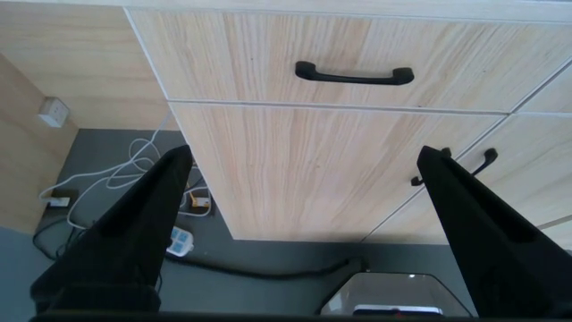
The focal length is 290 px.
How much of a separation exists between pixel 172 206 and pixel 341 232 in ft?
2.729

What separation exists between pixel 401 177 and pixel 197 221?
725 mm

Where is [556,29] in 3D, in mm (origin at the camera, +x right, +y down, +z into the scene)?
(253, -126, 282)

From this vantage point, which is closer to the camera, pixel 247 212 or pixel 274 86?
pixel 274 86

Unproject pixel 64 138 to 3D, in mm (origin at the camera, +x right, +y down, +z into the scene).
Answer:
(-815, -92, 1083)

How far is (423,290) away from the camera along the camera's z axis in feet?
2.576

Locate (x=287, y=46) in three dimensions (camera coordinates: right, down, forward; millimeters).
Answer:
(0, -117, 299)

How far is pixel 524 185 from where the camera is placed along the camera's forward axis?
0.594 meters

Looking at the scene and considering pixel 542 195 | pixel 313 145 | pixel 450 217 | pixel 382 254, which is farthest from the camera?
pixel 382 254

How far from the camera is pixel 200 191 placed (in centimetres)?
106.5

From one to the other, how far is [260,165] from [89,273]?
0.452m

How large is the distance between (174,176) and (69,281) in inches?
1.90

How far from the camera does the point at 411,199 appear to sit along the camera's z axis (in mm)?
660

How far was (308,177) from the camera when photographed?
22.20 inches

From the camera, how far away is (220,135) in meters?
0.438

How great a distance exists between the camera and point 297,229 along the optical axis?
2.828ft

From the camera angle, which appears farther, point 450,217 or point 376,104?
point 376,104

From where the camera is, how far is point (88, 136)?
1.141m

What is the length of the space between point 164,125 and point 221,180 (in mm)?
694

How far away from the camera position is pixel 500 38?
290 millimetres

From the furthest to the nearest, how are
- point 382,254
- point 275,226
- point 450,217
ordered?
point 382,254
point 275,226
point 450,217

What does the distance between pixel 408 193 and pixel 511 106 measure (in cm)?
28.5

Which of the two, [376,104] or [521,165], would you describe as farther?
[521,165]
